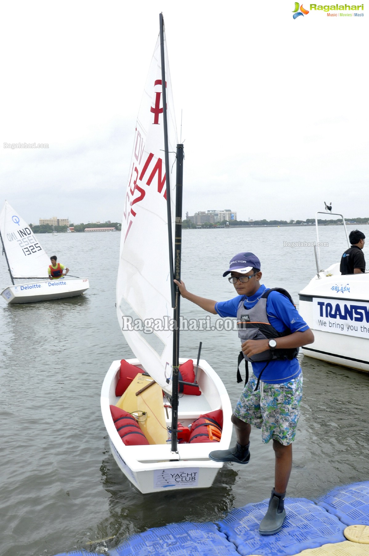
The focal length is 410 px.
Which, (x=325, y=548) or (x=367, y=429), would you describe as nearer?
(x=325, y=548)

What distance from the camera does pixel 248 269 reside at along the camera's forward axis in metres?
2.84

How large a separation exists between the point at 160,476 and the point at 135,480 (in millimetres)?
299

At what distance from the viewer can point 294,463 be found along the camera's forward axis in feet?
15.3

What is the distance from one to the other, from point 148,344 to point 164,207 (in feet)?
4.49

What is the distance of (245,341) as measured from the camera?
2807mm

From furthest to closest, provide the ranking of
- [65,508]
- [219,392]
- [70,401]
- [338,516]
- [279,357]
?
1. [70,401]
2. [219,392]
3. [65,508]
4. [338,516]
5. [279,357]

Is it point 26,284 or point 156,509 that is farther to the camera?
point 26,284

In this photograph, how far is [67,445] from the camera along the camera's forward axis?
17.4ft

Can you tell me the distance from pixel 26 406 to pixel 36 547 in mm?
3164

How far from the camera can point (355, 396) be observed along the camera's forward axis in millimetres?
6418

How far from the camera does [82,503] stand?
4.14 m

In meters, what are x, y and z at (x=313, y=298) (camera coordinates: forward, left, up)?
(7.51, -2.34, -0.38)

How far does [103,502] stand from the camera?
412 cm

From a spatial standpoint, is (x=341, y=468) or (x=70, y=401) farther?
(x=70, y=401)

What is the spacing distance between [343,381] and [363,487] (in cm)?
330

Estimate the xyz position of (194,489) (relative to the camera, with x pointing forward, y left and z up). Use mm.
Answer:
(4133, -95, -2111)

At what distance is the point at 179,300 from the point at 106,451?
2.59 meters

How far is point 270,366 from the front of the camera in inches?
109

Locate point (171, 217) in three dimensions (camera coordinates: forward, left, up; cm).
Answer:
(366, 11, 53)

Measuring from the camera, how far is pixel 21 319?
13.4 m

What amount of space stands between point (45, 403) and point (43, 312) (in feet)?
26.9

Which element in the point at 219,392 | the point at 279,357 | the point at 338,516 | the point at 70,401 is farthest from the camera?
the point at 70,401
